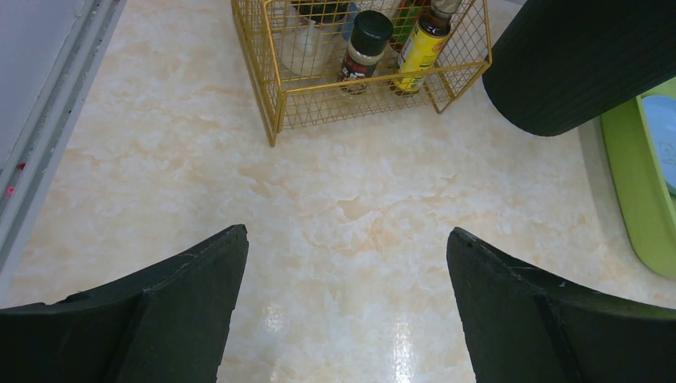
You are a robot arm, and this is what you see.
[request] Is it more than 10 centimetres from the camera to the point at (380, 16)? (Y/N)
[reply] Y
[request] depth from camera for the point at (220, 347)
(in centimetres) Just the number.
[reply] 12.1
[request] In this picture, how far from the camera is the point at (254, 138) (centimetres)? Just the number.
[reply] 42.5
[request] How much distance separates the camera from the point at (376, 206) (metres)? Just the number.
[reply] 0.432
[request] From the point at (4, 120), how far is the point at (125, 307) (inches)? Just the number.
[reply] 17.9
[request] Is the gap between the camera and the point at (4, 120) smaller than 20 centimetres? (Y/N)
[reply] N
